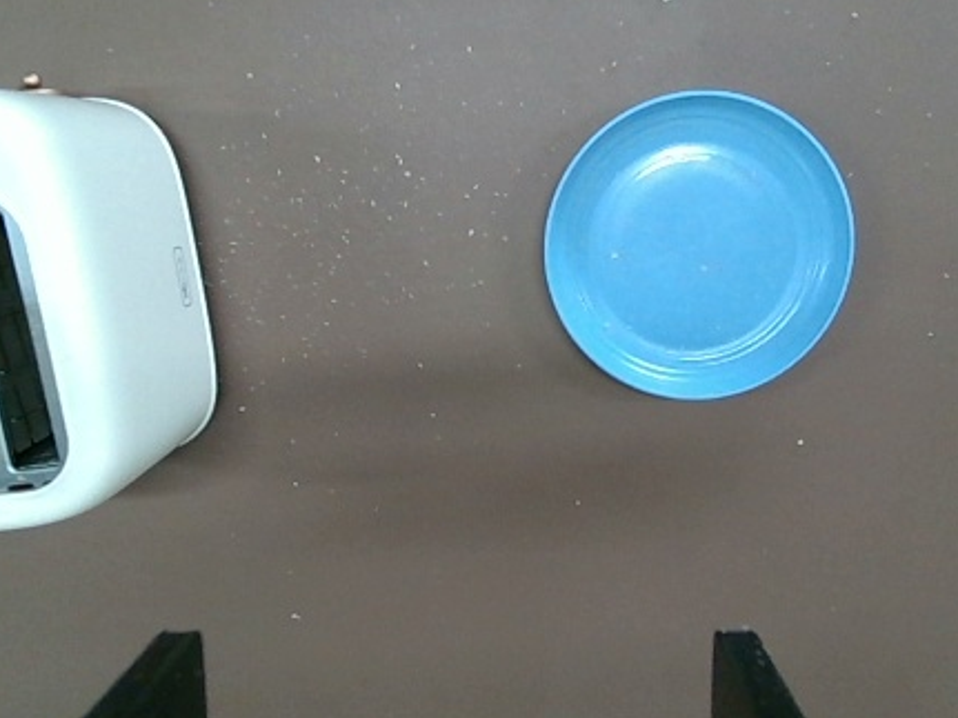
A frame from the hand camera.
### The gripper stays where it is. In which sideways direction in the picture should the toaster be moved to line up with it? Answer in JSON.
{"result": "right"}

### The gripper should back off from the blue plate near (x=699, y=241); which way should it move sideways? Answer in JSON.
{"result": "left"}

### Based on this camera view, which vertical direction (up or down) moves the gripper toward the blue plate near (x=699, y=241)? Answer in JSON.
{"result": "up"}

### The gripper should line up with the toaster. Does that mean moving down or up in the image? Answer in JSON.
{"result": "up"}

